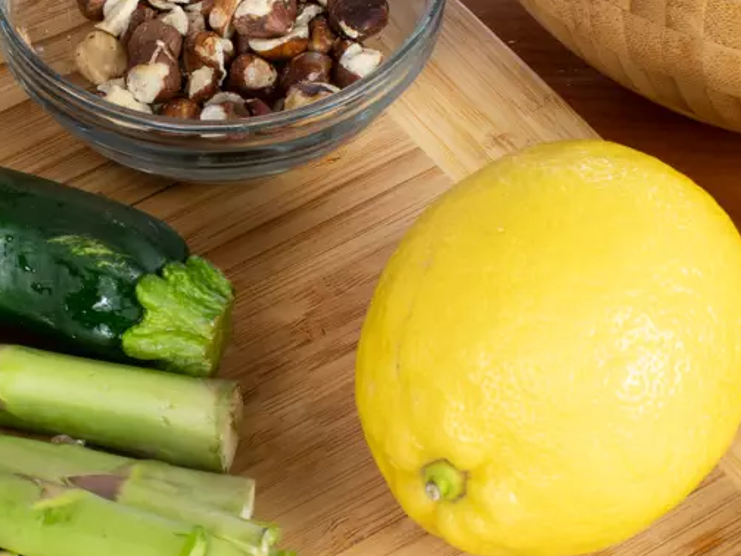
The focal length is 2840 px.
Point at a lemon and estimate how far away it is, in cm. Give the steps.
Pixel: (559, 353)
Edge pixels: (419, 522), (694, 188)
Apparent span = sqrt((694 - 419)**2 + (522 - 188)**2) = 433 px
Real span ~ 7.2 cm
Depth = focal length * real span / apparent span = 2840 * 7.2 / 433 = 47.2 cm
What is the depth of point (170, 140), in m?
0.551
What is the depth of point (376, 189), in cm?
57.2
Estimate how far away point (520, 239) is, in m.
0.473
